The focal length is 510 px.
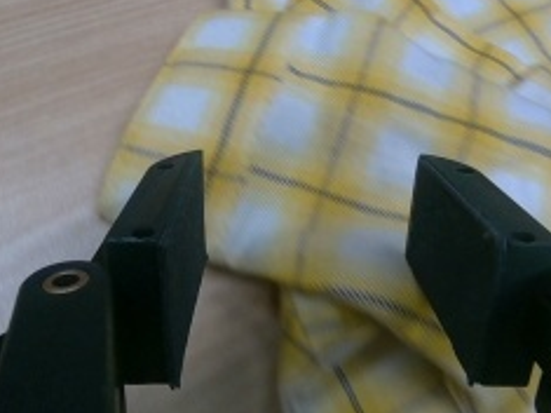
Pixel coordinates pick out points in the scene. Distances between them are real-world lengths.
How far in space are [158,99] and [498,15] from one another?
0.411 ft

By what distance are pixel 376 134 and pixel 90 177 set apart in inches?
3.06

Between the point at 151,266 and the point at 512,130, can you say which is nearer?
the point at 151,266

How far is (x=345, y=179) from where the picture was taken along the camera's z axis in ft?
0.405

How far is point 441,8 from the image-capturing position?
0.180 metres

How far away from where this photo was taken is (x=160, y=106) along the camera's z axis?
0.473ft

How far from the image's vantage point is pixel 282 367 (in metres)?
0.121

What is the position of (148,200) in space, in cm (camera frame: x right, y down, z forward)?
(-2.0, -0.1, 8.0)

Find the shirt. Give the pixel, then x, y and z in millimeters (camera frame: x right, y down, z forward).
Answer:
(517, 26), at (86, -64, 179)

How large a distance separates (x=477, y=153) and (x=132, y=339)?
0.100m

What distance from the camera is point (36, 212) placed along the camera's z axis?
0.430ft

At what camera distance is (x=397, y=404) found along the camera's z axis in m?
0.101

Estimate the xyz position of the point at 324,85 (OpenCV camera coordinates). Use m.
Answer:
(0.014, -0.035, 0.145)

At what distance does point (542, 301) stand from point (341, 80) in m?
0.091

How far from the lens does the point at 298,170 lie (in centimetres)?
13.4

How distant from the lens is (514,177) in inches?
5.09

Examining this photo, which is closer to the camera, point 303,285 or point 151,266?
point 151,266

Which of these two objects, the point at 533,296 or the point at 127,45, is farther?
the point at 127,45
